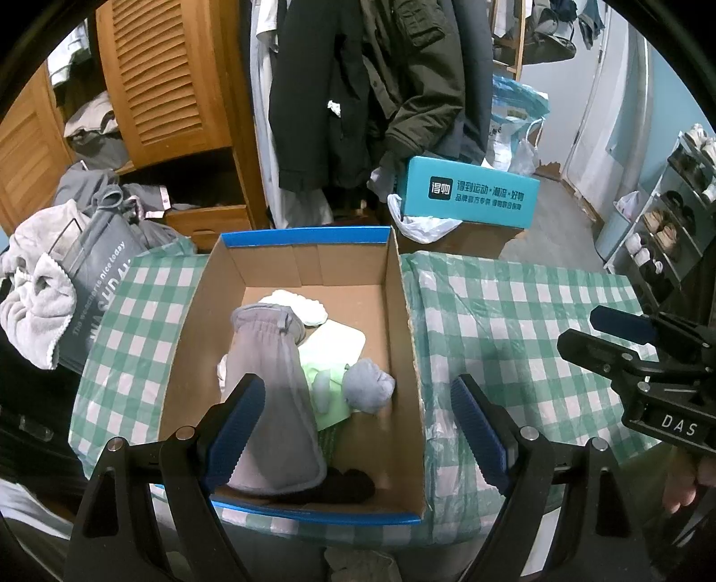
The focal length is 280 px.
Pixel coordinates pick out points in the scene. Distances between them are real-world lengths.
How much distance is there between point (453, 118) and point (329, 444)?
619mm

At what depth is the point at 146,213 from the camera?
0.729 m

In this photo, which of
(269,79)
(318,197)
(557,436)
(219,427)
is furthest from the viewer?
(318,197)

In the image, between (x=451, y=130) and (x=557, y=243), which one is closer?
(x=451, y=130)

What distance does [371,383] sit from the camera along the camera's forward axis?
28.2 cm

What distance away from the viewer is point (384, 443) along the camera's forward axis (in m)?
0.280

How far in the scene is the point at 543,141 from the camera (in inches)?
49.29

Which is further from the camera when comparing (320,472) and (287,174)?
(287,174)

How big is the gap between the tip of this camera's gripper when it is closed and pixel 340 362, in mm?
205

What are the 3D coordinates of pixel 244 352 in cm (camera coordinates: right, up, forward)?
(-11.8, -5.3, 26.8)

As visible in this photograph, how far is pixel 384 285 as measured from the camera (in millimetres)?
404

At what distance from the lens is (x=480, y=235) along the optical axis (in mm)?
640

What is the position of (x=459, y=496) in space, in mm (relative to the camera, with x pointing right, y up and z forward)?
(114, -215, 232)

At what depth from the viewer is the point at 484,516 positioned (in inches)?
8.40

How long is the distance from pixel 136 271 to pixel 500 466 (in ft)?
1.991

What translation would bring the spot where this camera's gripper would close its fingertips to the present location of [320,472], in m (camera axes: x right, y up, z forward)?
(-0.033, -0.121, 0.085)

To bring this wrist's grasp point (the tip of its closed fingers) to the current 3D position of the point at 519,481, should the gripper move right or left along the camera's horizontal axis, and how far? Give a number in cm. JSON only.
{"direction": "right", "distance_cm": 4.2}

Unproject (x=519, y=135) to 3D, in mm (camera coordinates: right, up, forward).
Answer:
(382, 390, 470)

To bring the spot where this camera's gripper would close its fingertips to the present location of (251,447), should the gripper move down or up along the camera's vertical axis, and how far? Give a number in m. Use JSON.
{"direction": "down", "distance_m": 0.102}

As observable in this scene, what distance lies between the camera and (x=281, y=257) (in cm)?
35.7

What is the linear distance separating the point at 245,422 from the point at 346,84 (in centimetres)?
61.9

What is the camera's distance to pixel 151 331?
1.189 ft

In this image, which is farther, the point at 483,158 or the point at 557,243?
the point at 557,243

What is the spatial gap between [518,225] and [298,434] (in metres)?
0.667

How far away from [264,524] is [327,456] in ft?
0.367

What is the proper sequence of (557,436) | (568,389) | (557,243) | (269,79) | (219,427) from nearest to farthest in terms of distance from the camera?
(219,427) < (557,436) < (568,389) < (269,79) < (557,243)

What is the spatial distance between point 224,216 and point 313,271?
23.29 inches
